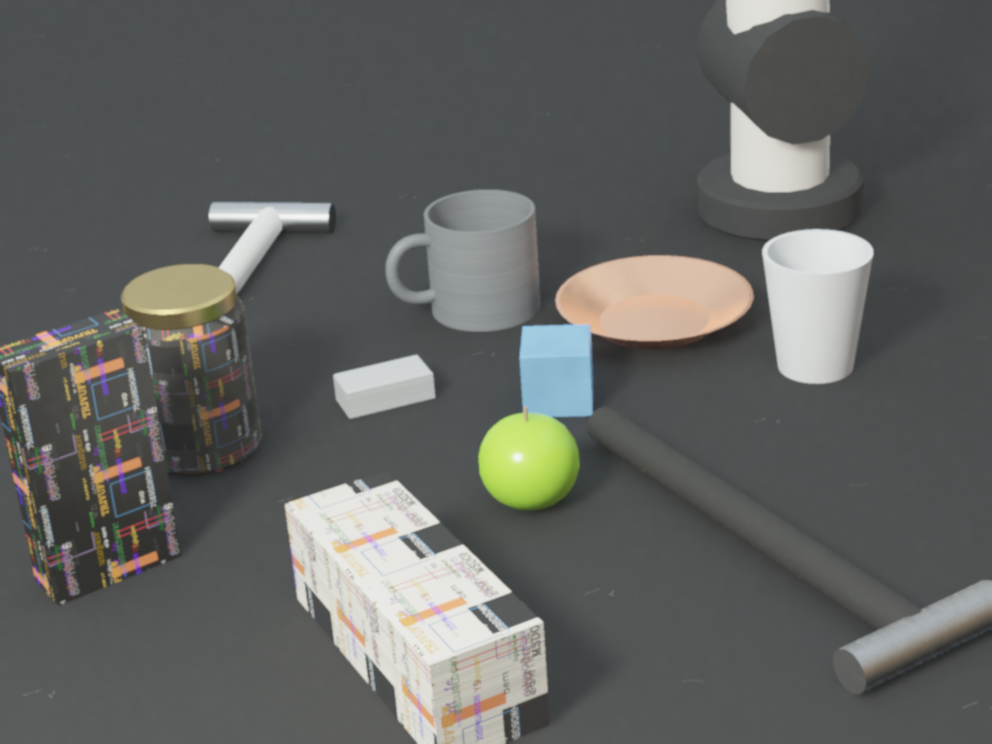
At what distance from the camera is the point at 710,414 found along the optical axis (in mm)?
1326

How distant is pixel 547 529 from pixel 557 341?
17.9cm

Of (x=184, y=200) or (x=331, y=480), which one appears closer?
(x=331, y=480)

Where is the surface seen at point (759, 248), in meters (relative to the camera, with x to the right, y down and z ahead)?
(0.223, -0.104, 1.573)

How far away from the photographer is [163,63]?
213.2 centimetres

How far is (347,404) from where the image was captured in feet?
4.42

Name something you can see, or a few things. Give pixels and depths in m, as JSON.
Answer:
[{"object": "plate", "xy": [655, 300], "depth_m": 1.487}, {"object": "block", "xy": [384, 387], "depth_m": 1.351}]

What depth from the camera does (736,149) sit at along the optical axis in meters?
1.60

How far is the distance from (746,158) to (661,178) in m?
0.15

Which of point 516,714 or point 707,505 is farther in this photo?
point 707,505

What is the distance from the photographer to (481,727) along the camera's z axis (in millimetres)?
1002

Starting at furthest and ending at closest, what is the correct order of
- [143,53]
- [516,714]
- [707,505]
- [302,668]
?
[143,53], [707,505], [302,668], [516,714]

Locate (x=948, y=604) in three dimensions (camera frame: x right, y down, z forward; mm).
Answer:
(258, 132, 1060)

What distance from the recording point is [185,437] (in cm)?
127.4

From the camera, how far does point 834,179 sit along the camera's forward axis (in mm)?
1606

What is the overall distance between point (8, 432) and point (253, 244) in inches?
19.36

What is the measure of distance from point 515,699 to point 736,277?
55.9 centimetres

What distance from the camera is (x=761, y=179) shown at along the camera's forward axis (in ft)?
5.21
